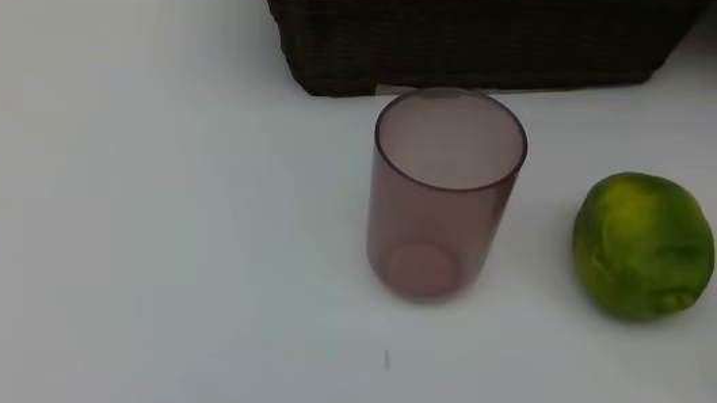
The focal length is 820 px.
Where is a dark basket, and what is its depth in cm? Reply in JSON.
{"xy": [489, 12], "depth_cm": 46.8}
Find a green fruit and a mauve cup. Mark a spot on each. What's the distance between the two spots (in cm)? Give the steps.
Green fruit: at (643, 239), depth ≈ 39.9 cm
Mauve cup: at (450, 151), depth ≈ 39.4 cm
Gap in the image plane ≈ 10.2 cm
Depth gap = 39.9 - 39.4 = 0.5 cm
Straight-line distance = sqrt(gap in the image plane^2 + depth gap^2) = sqrt(10.2^2 + 0.5^2) = 10.2 cm
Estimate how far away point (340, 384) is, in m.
0.41
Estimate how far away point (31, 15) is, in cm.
58.1
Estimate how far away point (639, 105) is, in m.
0.53
